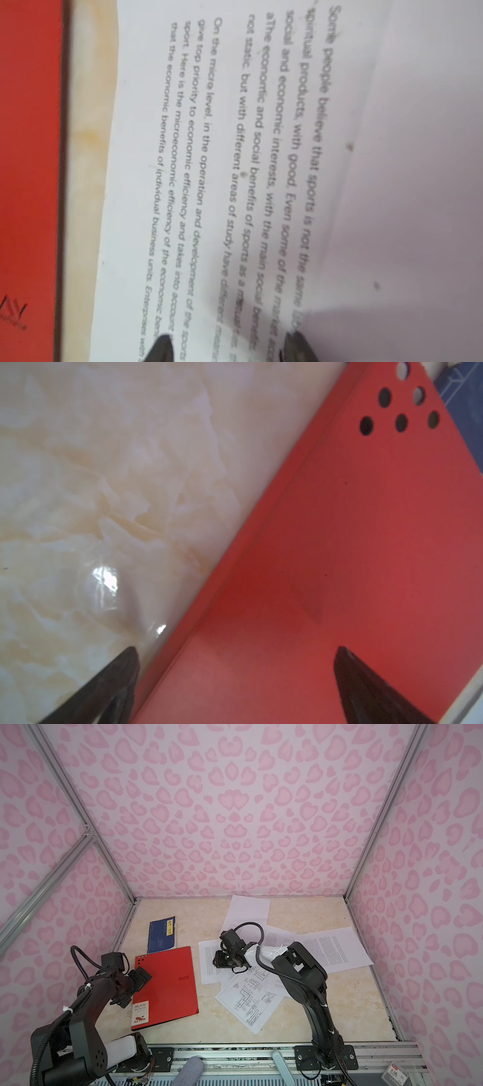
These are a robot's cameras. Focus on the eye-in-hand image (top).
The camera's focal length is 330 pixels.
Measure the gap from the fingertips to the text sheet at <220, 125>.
Approx. 6.3cm.
